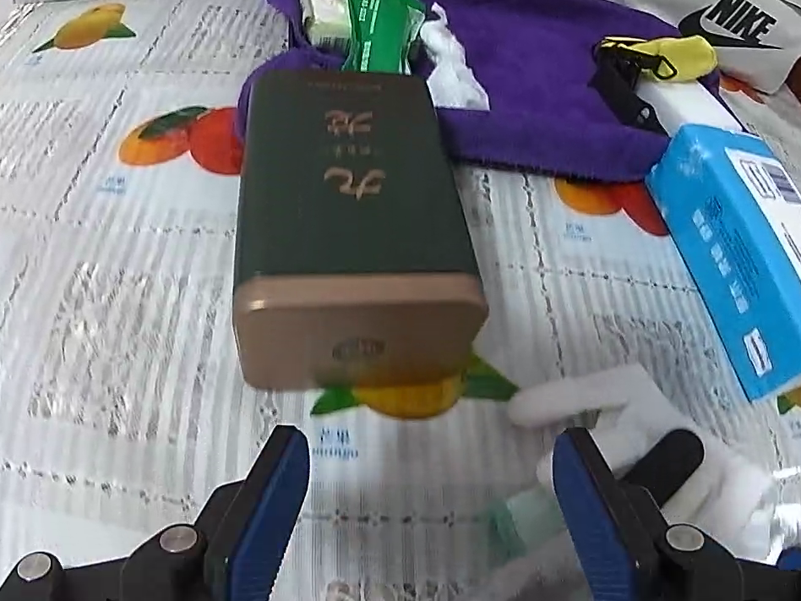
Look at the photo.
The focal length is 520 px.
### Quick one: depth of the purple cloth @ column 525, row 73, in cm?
34.4 centimetres

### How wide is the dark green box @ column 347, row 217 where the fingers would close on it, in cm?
7.6 centimetres

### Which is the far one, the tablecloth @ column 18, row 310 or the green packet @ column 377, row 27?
The green packet

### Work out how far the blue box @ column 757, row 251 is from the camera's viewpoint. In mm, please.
225 millimetres

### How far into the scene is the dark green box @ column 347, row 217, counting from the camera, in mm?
163 millimetres

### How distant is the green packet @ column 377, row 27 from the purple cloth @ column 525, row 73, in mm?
119 millimetres

